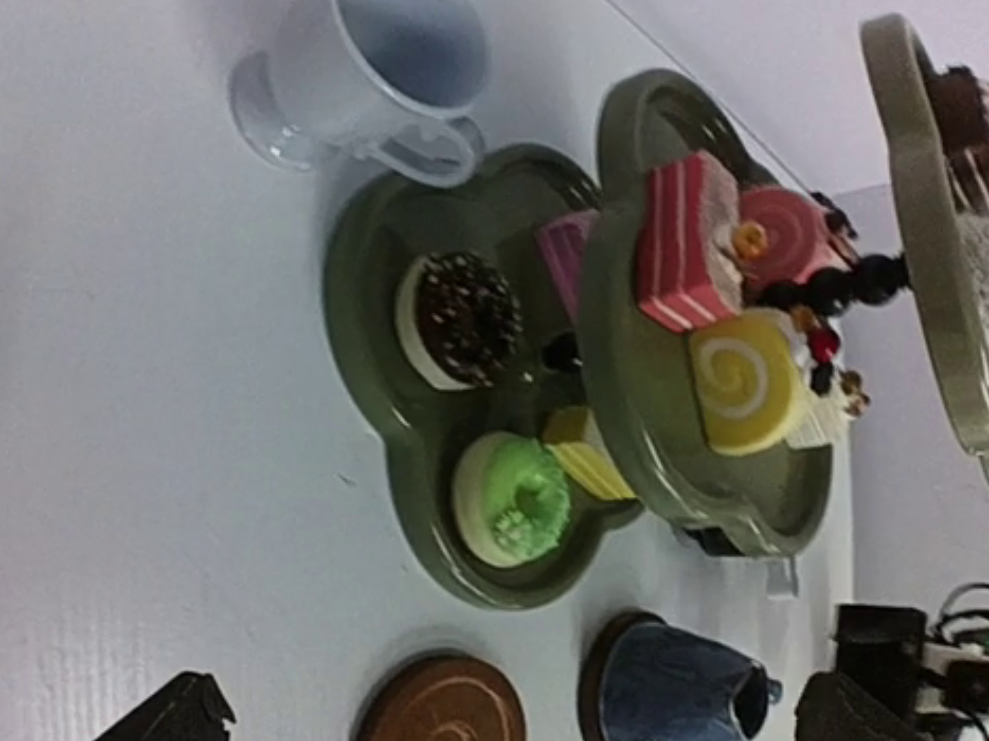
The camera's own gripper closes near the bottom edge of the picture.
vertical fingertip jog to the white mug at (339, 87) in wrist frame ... 6.9 centimeters up
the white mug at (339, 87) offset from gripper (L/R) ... 6.6 centimeters left
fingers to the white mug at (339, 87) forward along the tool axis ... 20.9 centimeters
